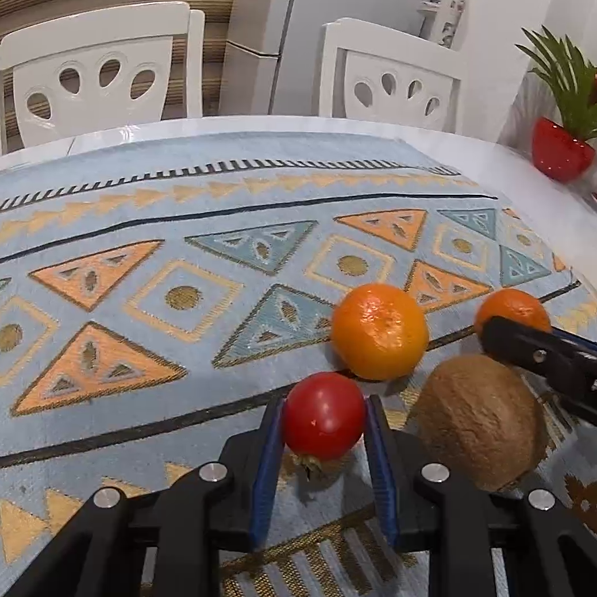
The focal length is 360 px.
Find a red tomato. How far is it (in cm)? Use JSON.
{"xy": [323, 409], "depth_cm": 10.6}
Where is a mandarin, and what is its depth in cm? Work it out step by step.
Pixel: (378, 324)
Endpoints: (369, 283), (388, 379)
Size in the image = √((388 − 369)² + (379 − 283)²) = 98 px
Physical size ≈ 4.3 cm
Depth = focal length × physical size / size in the image = 360 × 4.3 / 98 = 15.8 cm
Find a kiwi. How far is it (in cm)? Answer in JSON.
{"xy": [480, 420], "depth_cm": 11.0}
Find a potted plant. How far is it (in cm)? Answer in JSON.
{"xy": [582, 83], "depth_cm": 43.6}
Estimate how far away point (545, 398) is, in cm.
17.7
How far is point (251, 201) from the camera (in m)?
0.23
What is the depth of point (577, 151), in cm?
52.8
